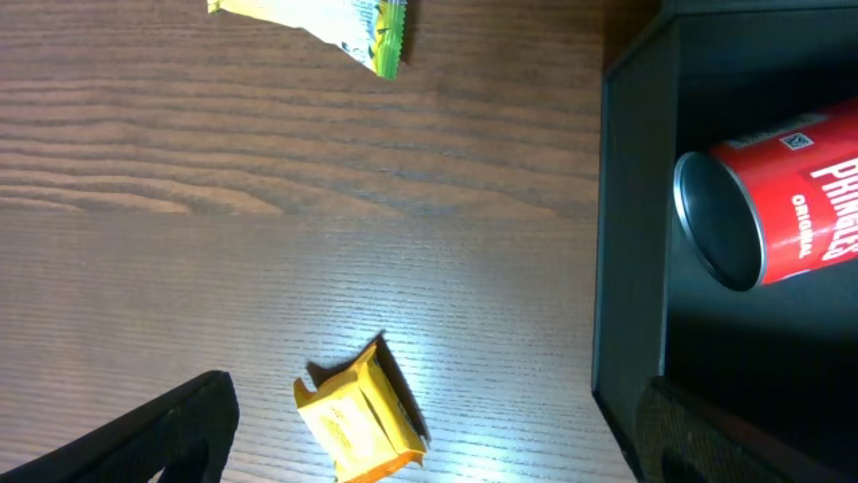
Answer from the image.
Robot, how far are your fingertips from the yellow packet at pixel 353,411?
about 16.5 centimeters
what sideways move puts the gripper in line with the can at pixel 767,189?
right: 13.1 centimeters
How far should the end effector advance along its axis to be level with the can at pixel 767,189?
about 8.9 centimeters
How much do I need to move up or down, in my own frame, to center the gripper on the can at pixel 767,189?
up: 1.6 centimeters
